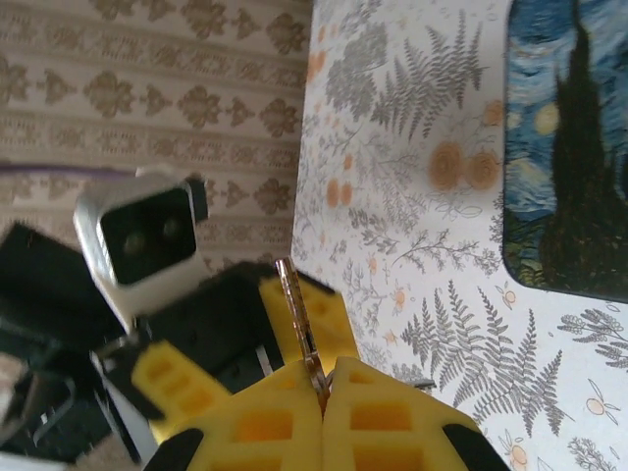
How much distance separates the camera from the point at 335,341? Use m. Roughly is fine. It's 0.16m away.
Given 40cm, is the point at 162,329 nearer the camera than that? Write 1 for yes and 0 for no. 1
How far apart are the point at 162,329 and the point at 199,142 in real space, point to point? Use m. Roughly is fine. Just about 0.53m.
